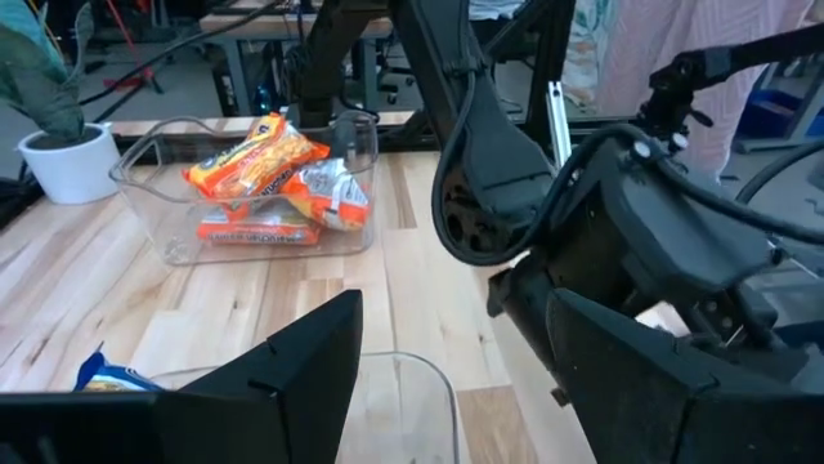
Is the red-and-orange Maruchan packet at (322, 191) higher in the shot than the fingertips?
Yes.
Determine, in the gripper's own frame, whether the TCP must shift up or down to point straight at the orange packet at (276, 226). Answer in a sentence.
In the gripper frame, the vertical direction toward the orange packet at (276, 226) is down.
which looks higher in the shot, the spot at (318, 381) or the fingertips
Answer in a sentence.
In the shot, the fingertips appear higher than the spot at (318, 381).
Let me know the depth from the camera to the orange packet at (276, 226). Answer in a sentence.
Measured from the camera, the orange packet at (276, 226) is 0.455 m away.
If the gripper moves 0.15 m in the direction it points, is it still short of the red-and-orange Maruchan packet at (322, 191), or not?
yes
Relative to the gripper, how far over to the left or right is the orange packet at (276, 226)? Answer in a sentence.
The side offset from the fingertips to the orange packet at (276, 226) works out to 0.164 m to the left.
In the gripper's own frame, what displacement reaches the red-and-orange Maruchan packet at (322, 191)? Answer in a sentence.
Measured from the fingertips in the gripper frame, the red-and-orange Maruchan packet at (322, 191) lies 0.112 m to the left, 0.052 m down and 0.340 m forward.
